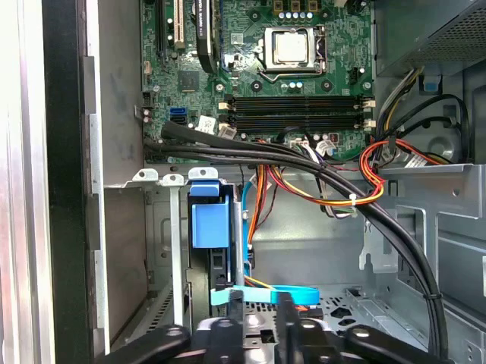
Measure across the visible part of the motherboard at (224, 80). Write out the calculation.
True size: about 24.5 cm
Edges: (142, 80), (371, 80)
Size in pixels = 371 - 142 = 229 px
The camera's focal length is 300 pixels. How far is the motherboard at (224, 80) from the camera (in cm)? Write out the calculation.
Distance from the camera = focal length * true size / size in pixels = 300 * 24.5 / 229 = 32.1 cm
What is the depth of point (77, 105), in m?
0.160
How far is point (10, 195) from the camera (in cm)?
33.2
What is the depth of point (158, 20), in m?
0.310
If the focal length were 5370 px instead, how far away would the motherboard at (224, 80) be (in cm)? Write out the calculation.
Distance from the camera = focal length * true size / size in pixels = 5370 * 24.5 / 229 = 574.5 cm
